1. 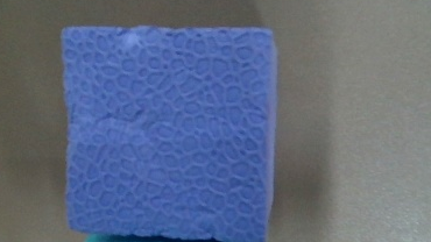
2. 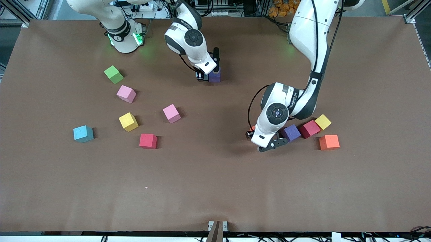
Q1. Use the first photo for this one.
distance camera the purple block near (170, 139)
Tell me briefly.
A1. Its depth is about 11.5 cm.

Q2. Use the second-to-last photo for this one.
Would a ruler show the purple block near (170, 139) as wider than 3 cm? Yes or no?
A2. yes

